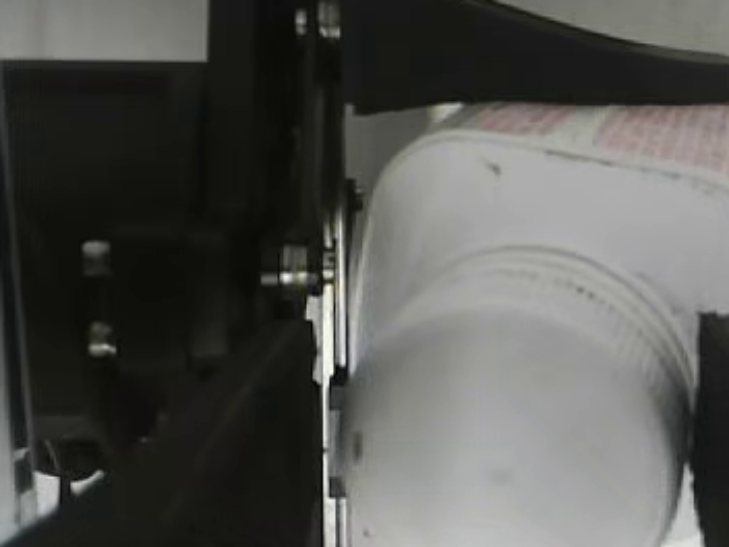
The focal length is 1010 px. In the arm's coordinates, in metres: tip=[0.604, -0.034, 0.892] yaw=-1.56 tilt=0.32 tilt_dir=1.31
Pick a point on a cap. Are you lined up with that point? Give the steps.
Cap: at (514, 454)
Going straight down, the gripper lands at: (504, 397)
Offset right in the picture ≈ 0.004 m
Offset up in the picture ≈ -0.001 m
Picture right, in the arm's axes = (cos(yaw), sin(yaw)) = (cos(-1.56), sin(-1.56)) = (0.011, -1.000)
Picture up, in the arm's axes = (-sin(yaw), cos(yaw)) = (1.000, 0.011)
Move = offset right × picture right + offset up × picture up = 0.004 × (0.011, -1.000) + (-0.001) × (1.000, 0.011) = (-0.001, -0.004) m
Target = tip + move = (0.604, -0.034) + (-0.001, -0.004) = (0.603, -0.038) m
Length of the move = √((-0.001)² + (-0.004)²) = 0.004 m
Lined up (within 0.02 m)? 0.004 < 0.02, so yes
